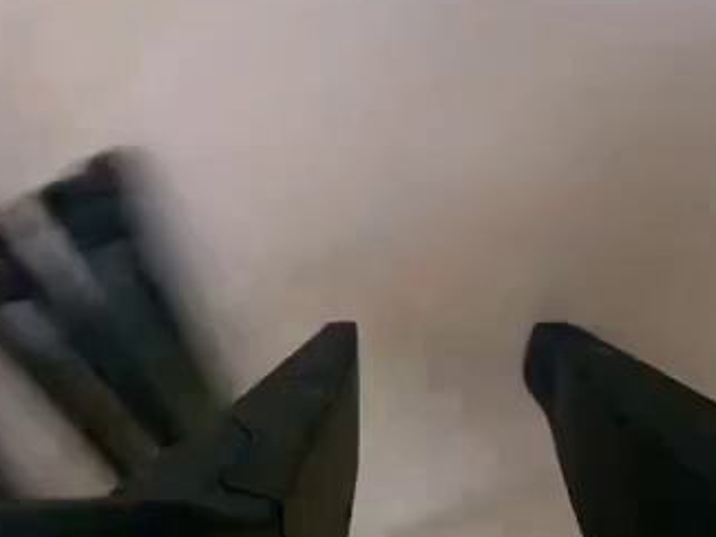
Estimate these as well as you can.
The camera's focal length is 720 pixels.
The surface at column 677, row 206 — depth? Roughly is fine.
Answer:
11 cm
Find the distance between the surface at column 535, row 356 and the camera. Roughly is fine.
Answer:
12 cm
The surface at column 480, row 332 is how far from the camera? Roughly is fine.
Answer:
12 cm
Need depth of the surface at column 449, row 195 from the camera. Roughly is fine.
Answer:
12 cm
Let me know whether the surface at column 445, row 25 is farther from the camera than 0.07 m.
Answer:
yes
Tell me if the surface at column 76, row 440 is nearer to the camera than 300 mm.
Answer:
yes
